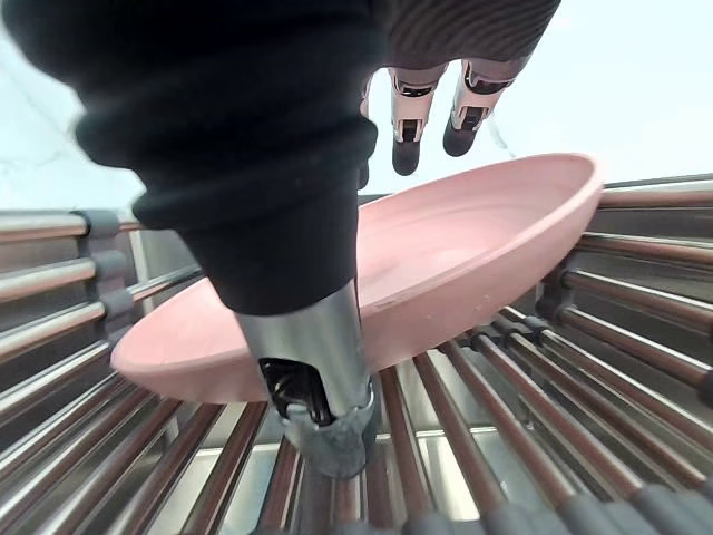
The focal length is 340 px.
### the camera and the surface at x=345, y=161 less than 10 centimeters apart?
Yep

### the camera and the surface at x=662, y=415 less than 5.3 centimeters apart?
Nope

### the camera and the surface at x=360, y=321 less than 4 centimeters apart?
Nope

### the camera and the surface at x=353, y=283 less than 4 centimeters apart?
Nope

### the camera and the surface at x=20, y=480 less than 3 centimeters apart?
Nope

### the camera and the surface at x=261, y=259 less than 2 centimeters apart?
Nope

